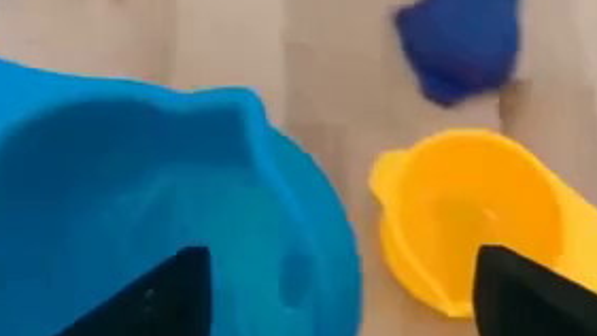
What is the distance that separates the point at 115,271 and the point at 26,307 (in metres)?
0.017

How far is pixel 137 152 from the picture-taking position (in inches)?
4.59

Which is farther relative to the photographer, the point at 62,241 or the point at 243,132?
the point at 62,241

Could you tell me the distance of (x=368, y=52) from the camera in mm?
304

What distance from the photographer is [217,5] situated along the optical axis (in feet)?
0.992

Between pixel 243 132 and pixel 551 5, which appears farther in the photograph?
pixel 551 5

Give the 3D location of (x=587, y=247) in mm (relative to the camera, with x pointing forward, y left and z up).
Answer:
(239, -100, -28)

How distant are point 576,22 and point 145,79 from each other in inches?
8.05

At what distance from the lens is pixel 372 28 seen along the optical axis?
0.310 m

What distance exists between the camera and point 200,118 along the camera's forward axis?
10.4 centimetres

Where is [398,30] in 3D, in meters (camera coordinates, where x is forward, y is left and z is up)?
(0.311, -0.045, 0.062)

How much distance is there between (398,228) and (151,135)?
0.459 ft

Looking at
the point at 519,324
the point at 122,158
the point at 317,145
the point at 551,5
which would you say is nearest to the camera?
the point at 519,324

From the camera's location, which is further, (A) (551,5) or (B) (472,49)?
(A) (551,5)

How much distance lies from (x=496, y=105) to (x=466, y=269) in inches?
3.63

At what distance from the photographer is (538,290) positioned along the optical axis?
3.46 inches

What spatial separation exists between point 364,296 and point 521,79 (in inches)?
5.03

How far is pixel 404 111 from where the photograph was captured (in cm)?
29.4

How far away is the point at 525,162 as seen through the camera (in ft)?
0.810

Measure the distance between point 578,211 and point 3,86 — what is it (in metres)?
0.200

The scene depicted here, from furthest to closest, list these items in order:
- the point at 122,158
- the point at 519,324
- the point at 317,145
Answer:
1. the point at 317,145
2. the point at 122,158
3. the point at 519,324

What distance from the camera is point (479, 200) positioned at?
0.251 metres

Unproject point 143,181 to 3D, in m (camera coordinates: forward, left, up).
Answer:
(0.122, 0.028, -0.002)
